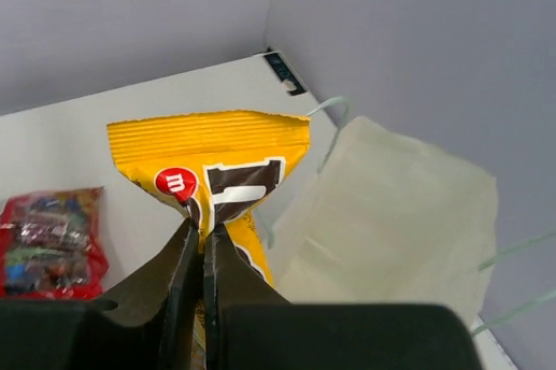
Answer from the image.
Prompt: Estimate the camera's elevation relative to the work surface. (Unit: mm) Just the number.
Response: 508

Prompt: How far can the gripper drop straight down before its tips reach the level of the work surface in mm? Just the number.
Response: 375

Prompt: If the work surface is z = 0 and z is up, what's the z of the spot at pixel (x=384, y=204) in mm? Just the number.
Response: 185

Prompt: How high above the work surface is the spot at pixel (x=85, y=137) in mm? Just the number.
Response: 0

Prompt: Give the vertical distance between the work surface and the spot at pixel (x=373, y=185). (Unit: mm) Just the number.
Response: 205

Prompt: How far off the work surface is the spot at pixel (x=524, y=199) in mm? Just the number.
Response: 161

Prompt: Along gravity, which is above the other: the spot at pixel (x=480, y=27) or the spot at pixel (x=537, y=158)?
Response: spot at pixel (x=480, y=27)

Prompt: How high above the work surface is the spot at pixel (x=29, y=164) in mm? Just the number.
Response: 0

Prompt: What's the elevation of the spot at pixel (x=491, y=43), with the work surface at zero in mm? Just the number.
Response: 261

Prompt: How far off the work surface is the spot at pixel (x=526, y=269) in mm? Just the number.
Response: 103

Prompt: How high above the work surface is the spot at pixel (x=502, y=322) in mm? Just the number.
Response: 27

